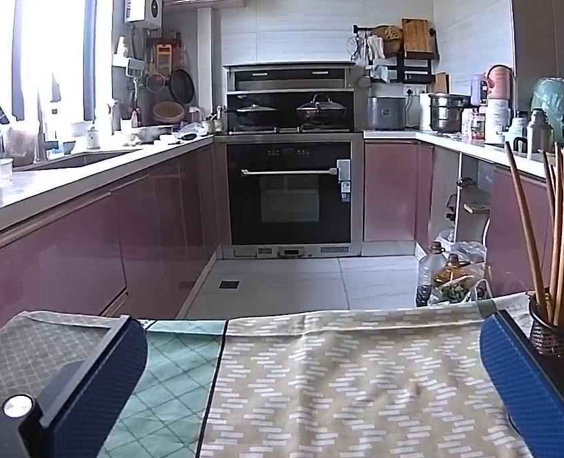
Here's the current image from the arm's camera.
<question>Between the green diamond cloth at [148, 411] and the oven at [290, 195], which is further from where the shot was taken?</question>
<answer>The oven.</answer>
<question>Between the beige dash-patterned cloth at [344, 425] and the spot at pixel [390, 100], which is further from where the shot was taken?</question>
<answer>The spot at pixel [390, 100].</answer>
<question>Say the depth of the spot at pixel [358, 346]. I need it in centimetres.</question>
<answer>Around 38.6 centimetres.</answer>
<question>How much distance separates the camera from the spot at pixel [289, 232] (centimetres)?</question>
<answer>Around 262.4 centimetres.</answer>
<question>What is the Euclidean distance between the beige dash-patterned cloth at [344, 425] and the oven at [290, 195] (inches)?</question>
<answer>Around 90.2 inches.</answer>
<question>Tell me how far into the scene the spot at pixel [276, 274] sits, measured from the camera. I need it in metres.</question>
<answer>Around 2.424 metres.</answer>
